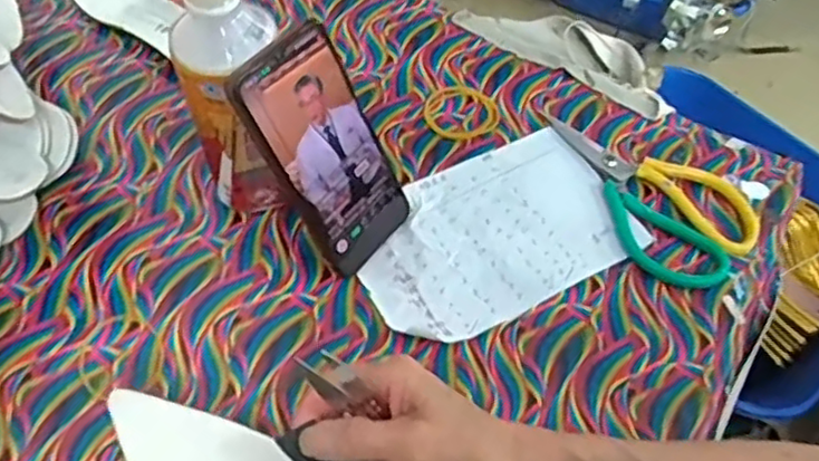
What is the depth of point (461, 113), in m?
0.57
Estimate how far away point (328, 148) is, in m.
0.45
